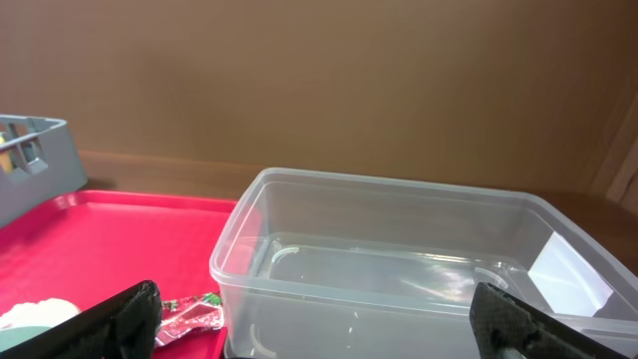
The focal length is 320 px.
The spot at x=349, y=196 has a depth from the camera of fourteen inches.
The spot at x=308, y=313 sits nine inches from the camera.
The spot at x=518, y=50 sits twenty-one inches from the camera.
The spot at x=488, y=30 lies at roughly twenty inches from the camera.
